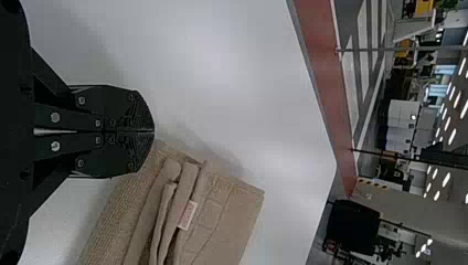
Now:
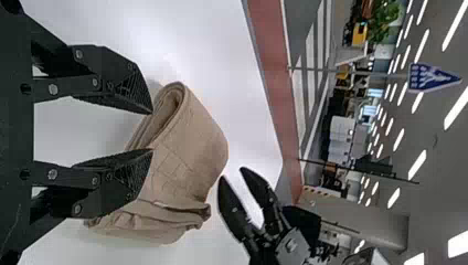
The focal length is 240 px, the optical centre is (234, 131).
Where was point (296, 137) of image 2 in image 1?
[348, 125]
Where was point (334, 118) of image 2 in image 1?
[393, 102]
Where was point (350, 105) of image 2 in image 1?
[412, 86]
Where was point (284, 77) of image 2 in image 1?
[333, 61]
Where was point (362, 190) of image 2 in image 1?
[429, 181]
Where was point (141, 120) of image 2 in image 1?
hidden
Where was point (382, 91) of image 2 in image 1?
[454, 66]
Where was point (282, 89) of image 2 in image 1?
[330, 75]
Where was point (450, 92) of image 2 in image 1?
out of view
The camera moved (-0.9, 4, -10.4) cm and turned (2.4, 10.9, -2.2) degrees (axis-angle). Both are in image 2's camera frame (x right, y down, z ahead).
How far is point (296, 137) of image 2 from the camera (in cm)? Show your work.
Match in image 1: (348, 125)
Lens distortion: small
With the camera's turn undone = (348, 125) rotated by (-2.4, -10.9, 2.2) degrees = (296, 138)
Shift in y = 138 - 137 = 1 px, too small to triangulate
Estimated depth ≈ 483.8 cm
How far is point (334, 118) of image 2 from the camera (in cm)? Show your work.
Match in image 1: (393, 102)
Lens distortion: small
With the camera's turn undone = (393, 102) rotated by (-2.4, -10.9, 2.2) degrees = (334, 119)
Shift in y = 119 - 118 = 1 px, too small to triangulate
Estimated depth ≈ 790.4 cm
